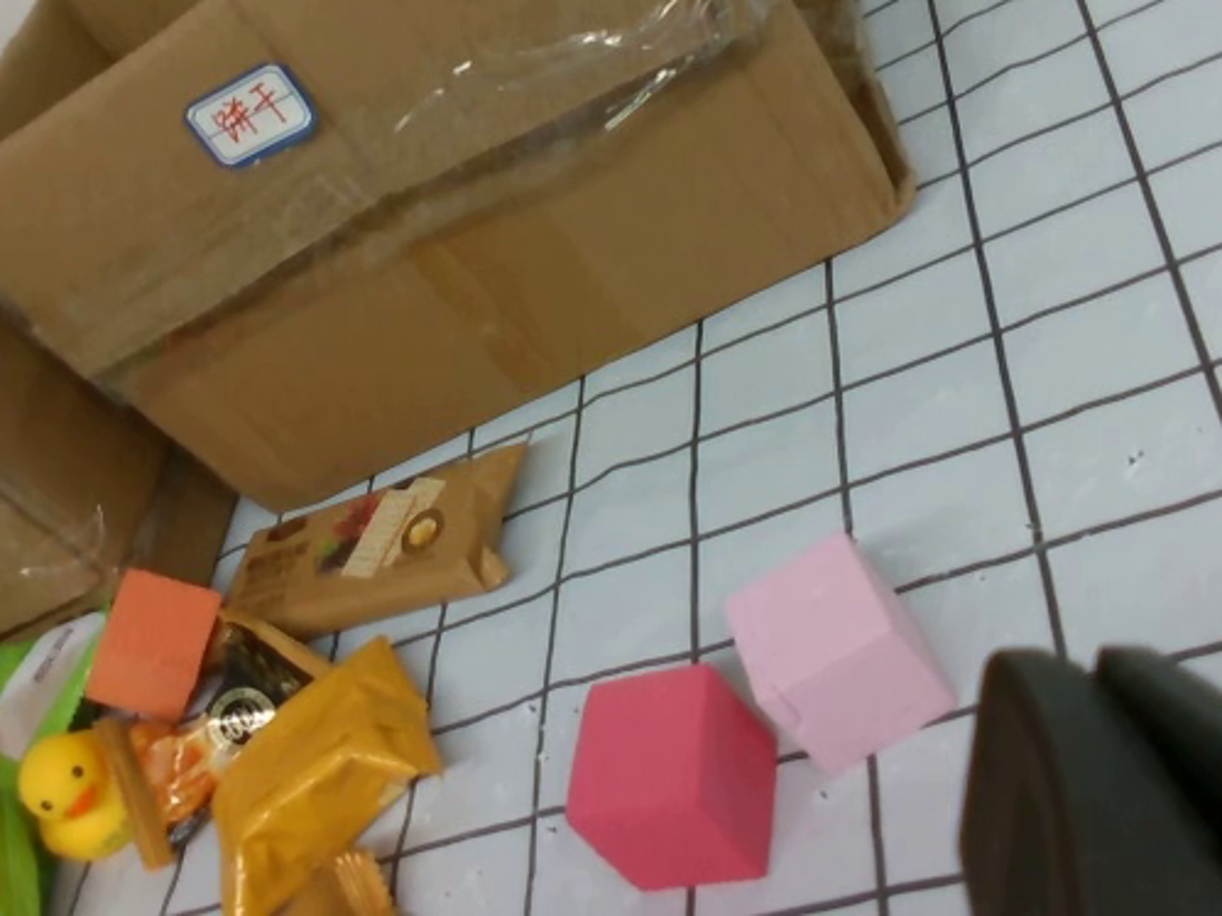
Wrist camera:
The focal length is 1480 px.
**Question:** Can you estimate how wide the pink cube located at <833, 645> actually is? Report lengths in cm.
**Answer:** 4.2 cm.

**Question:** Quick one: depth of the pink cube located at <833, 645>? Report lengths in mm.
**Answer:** 343 mm.

